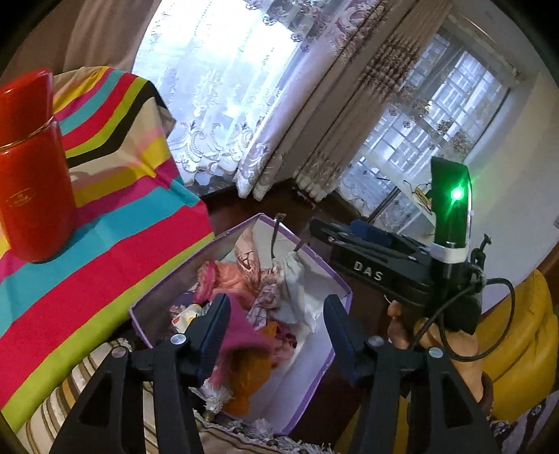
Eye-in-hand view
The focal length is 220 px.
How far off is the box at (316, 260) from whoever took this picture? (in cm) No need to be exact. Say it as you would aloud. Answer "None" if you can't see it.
forty-two centimetres
